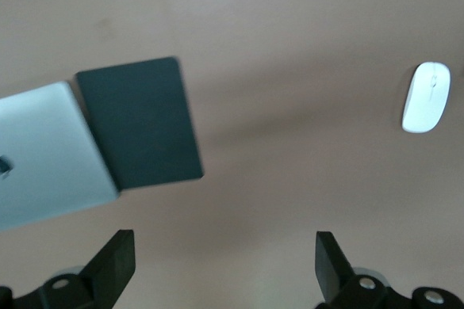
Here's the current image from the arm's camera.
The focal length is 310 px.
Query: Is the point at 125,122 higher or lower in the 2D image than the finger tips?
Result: higher
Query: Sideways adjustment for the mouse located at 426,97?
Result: right: 291 mm
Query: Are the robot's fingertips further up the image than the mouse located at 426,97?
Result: no
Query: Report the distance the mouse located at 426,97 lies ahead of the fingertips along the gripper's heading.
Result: 318 mm
